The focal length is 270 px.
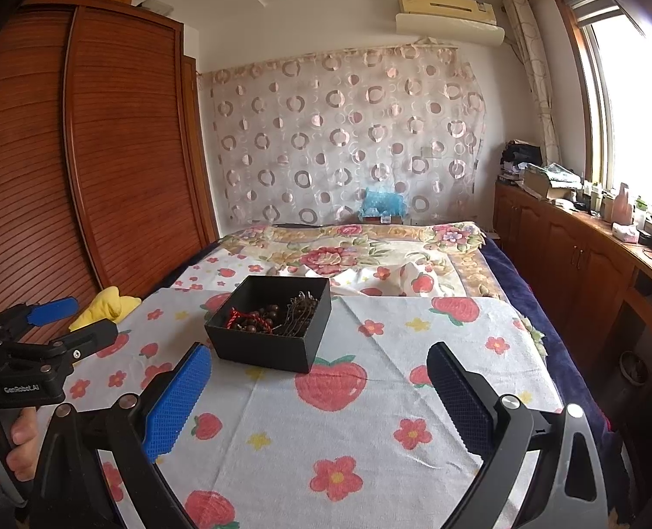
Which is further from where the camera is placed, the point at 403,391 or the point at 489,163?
the point at 489,163

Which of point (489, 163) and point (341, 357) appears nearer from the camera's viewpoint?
point (341, 357)

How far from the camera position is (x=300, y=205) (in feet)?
7.189

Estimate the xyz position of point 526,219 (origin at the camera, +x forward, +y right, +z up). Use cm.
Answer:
(140.2, 134.7, 30.9)

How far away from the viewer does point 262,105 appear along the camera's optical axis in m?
1.854

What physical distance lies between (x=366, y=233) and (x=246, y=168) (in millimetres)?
1313

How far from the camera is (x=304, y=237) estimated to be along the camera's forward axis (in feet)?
4.782

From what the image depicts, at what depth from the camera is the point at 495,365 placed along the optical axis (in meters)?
0.254

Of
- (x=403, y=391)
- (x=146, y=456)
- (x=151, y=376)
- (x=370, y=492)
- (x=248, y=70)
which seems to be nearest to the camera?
(x=146, y=456)

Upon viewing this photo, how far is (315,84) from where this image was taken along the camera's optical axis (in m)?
1.733

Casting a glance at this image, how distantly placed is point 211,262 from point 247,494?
1079 mm

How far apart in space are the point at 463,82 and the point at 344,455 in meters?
2.307

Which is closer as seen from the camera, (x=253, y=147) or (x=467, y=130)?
(x=467, y=130)

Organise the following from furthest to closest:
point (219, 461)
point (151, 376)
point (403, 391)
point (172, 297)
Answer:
1. point (172, 297)
2. point (151, 376)
3. point (403, 391)
4. point (219, 461)

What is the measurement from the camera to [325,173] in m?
2.047

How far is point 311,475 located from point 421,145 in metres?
2.112

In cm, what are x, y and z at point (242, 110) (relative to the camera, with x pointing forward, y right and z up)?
(188.5, -68.8, 129.7)

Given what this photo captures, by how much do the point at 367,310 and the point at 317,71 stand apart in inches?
80.43

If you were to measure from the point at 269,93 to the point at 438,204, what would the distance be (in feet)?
5.354

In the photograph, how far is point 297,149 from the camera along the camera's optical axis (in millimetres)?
1986

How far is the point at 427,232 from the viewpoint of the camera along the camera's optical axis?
1.341 meters

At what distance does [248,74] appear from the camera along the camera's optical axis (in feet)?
5.712

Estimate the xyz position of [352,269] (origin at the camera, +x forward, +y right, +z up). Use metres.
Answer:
(1.029, 0.102, -0.021)
